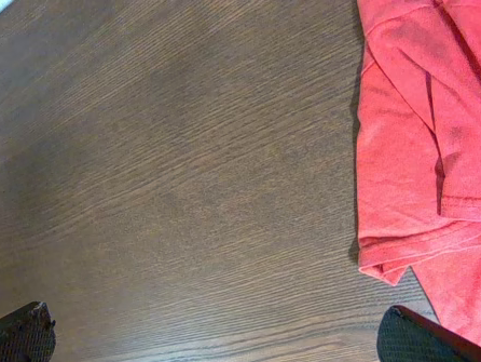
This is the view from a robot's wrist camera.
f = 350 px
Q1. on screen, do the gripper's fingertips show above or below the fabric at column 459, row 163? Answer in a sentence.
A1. In the photo, the gripper's fingertips are below the fabric at column 459, row 163.

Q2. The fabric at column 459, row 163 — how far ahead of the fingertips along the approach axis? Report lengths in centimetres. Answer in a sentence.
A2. The forward offset of the fabric at column 459, row 163 from the gripper's fingertips along the tool axis is 14.5cm.

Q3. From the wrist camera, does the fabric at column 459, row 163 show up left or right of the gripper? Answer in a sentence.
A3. To line up with the fabric at column 459, row 163, the gripper must shift right.

